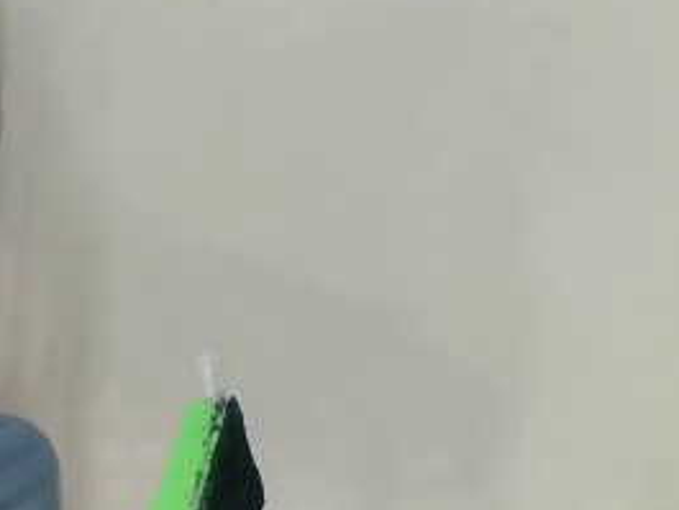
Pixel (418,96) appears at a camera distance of 12 inches.
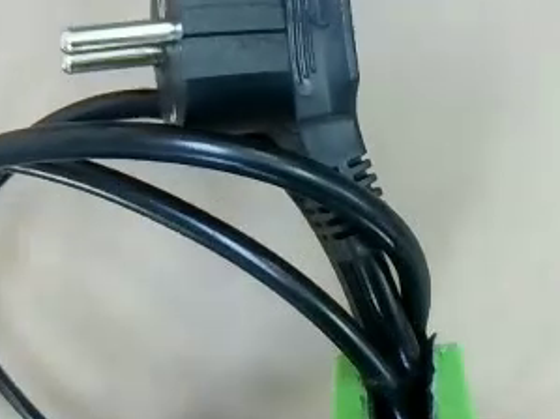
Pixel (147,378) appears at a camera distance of 9 inches.
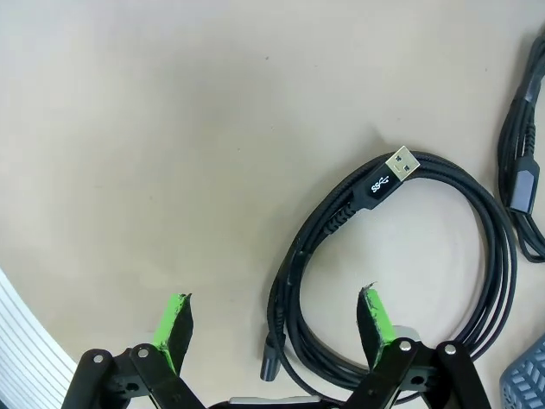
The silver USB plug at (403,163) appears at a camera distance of 5 inches.
